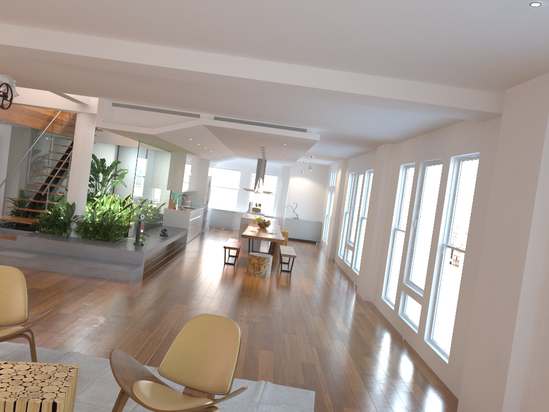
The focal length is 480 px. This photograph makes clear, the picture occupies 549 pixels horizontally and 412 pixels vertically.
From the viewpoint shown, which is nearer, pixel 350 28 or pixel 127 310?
pixel 350 28

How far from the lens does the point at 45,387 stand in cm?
251

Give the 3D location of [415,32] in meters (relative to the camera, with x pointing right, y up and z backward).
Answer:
(0.88, 1.08, -2.97)

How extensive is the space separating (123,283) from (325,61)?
4759mm

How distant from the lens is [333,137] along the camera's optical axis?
8.14 metres

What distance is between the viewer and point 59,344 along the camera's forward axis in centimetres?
443

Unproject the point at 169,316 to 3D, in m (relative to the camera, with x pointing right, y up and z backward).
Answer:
(-1.28, -1.34, -5.77)

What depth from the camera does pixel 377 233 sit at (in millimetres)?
8118

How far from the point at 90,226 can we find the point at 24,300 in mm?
4597

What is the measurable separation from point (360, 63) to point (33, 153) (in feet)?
27.9

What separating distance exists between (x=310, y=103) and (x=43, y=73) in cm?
326

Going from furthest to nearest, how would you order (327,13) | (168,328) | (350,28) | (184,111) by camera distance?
1. (184,111)
2. (168,328)
3. (350,28)
4. (327,13)

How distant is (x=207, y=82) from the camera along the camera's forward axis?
4.54 m

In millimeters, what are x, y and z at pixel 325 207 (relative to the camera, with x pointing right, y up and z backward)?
(1732, -64, -16252)

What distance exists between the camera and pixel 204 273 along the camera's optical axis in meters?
8.60

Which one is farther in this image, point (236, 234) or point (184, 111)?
point (236, 234)

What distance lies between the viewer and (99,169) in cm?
1158

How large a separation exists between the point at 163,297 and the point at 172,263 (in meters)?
2.60

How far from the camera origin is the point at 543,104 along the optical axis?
3418 millimetres

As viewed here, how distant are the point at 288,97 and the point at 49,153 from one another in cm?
765

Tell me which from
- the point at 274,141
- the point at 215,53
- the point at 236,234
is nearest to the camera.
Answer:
the point at 215,53

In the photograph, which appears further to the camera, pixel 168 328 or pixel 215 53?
pixel 168 328

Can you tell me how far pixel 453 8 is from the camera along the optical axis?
2.54m
